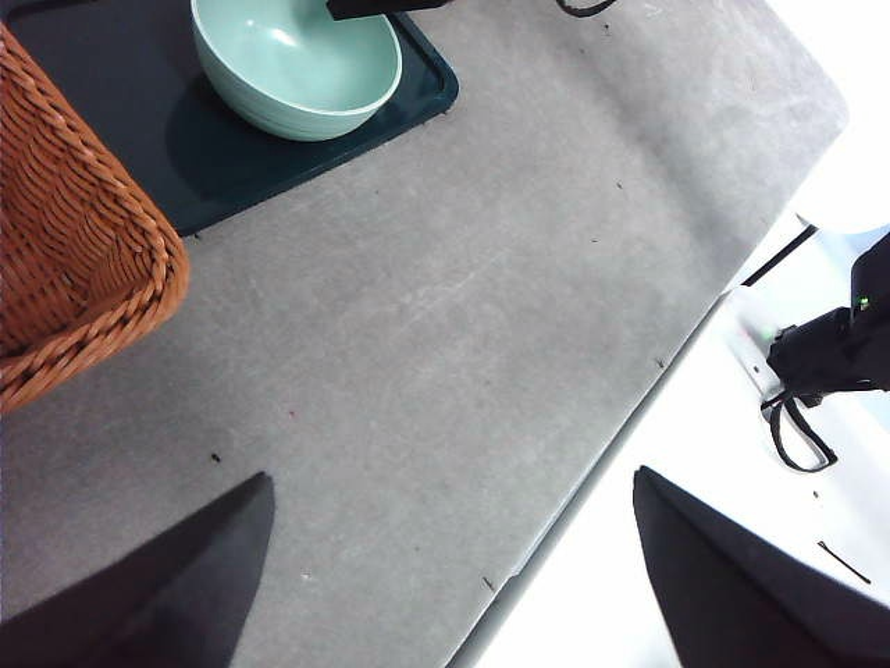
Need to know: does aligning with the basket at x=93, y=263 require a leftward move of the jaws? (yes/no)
Yes

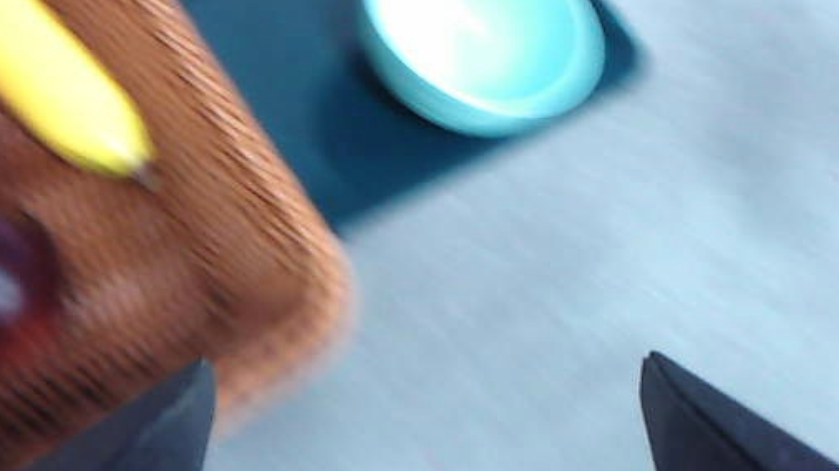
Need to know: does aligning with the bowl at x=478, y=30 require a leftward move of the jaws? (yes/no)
No

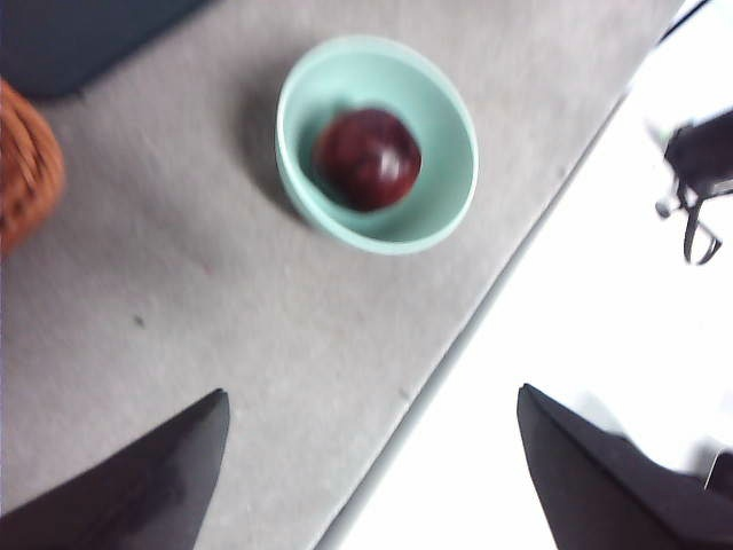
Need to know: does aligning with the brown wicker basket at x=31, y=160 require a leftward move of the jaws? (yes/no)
Yes

